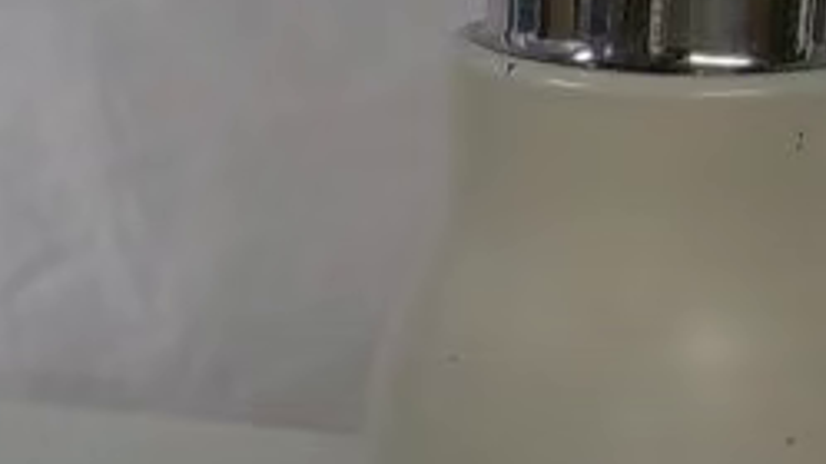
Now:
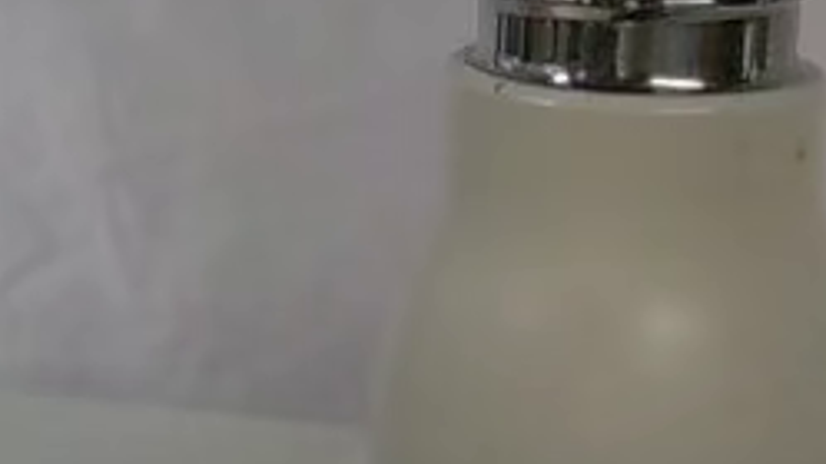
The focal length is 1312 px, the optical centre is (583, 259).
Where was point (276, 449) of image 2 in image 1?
[285, 461]
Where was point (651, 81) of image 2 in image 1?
[690, 58]
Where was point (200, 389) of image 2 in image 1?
[208, 398]
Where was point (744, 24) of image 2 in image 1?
out of view
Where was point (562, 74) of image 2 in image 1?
[585, 51]
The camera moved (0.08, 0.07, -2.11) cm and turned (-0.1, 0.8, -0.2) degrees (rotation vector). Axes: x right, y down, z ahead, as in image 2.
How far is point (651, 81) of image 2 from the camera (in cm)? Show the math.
Same point in image 1: (690, 58)
Lens distortion: small
With the camera's turn undone = (690, 58) rotated by (0.1, -0.8, 0.2) degrees = (672, 56)
Shift in y = 56 − 81 = -25 px
Pixels from centre = 56 − 259 = -203 px
Depth = (focal length × move down − pixels from centre × move ahead) ÷ shift = (1312 × 0.07 − (-203) × (-2.11)) ÷ (-25) = (91.84 − 428.33) ÷ (-25) = -336.49 ÷ (-25) = 13.5 cm
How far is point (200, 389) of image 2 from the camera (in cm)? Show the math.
Same point in image 1: (208, 398)
Lens distortion: small
With the camera's turn undone = (208, 398) rotated by (0.1, -0.8, 0.2) degrees = (188, 395)
Shift in x = 188 − 200 = -12 px
Pixels from centre = 188 − 583 = -395 px
Depth = (focal length × move right − pixels from centre × move ahead) ÷ shift = (1312 × 0.08 − (-395) × (-2.11)) ÷ (-12) = (104.96 − 833.45) ÷ (-12) = -728.49 ÷ (-12) = 60.7 cm
